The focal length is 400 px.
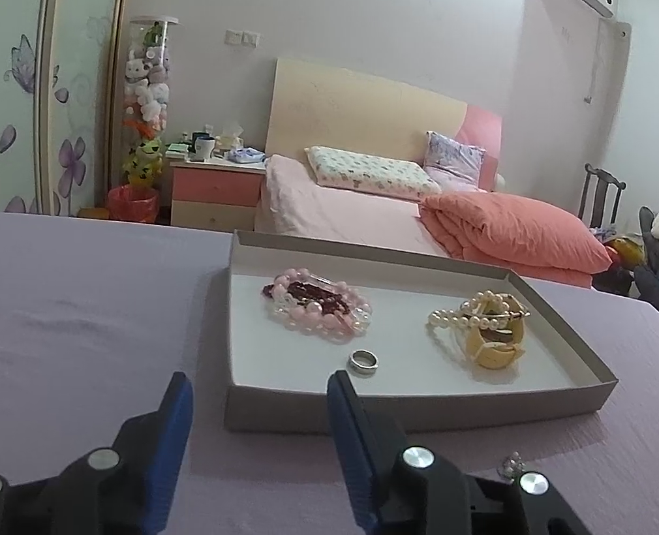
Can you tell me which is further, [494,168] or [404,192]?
[494,168]

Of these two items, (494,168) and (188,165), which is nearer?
(188,165)

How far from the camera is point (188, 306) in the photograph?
299 mm

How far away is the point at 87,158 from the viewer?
163.3 cm

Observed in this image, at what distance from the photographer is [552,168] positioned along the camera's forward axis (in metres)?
2.675

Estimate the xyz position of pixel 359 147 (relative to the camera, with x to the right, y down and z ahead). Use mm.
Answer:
(183, -681, 2228)

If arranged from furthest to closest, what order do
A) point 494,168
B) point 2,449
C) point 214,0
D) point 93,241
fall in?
point 494,168 > point 214,0 > point 93,241 > point 2,449

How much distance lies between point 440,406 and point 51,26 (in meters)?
1.521

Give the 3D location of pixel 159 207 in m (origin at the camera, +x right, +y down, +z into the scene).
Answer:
(-0.885, -0.324, 1.963)

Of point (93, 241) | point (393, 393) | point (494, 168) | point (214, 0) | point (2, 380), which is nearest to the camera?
point (2, 380)

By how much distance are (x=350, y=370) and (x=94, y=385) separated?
0.171 m

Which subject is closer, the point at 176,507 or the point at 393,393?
the point at 176,507

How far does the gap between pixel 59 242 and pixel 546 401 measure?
46.1 cm

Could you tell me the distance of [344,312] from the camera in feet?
1.083

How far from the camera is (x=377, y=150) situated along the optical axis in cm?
225.7

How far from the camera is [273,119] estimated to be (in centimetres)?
205.8

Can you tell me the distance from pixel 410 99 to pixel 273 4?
942 mm

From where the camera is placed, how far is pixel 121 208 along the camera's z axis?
1.683 meters

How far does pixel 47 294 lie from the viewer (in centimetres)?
26.4

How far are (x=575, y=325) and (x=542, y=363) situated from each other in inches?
6.00

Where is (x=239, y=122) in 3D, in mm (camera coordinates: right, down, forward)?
(-475, -813, 2091)

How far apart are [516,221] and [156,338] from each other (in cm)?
132.0

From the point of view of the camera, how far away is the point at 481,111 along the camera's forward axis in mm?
2305
